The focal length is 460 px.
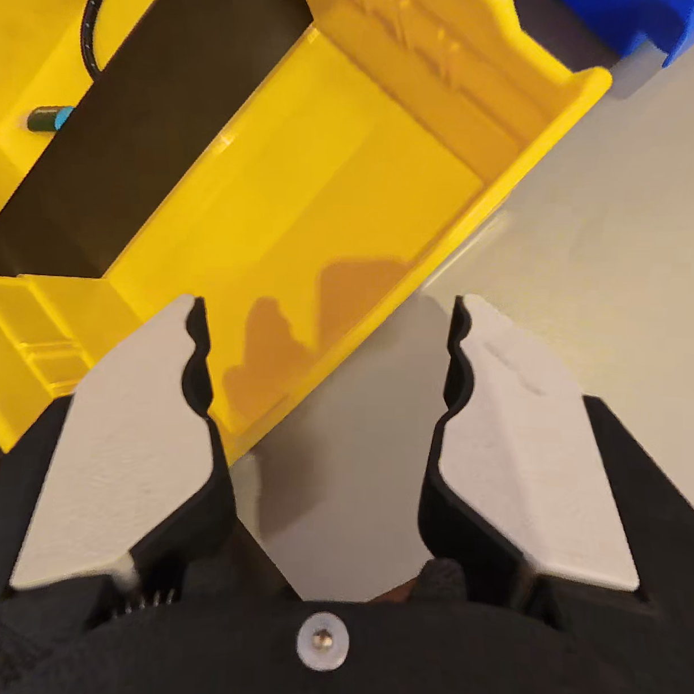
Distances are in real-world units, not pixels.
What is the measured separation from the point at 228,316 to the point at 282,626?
211 millimetres

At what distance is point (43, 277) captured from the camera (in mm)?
229

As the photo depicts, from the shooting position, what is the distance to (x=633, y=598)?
6.1 cm

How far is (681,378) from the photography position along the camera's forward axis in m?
0.20

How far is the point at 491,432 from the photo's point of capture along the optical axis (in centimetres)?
8.3

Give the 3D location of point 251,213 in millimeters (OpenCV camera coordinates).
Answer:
(-52, -73, 241)

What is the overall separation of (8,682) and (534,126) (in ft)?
0.57

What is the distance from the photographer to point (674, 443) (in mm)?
206

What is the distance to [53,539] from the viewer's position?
0.211ft

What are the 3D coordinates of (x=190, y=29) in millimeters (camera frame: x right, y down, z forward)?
(-66, -134, 182)

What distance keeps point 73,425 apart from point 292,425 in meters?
0.17

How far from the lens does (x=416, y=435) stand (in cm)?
23.3

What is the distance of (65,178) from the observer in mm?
196

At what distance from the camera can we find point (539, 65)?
0.410 ft

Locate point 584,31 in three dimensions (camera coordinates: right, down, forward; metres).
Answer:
(0.107, -0.144, 0.203)
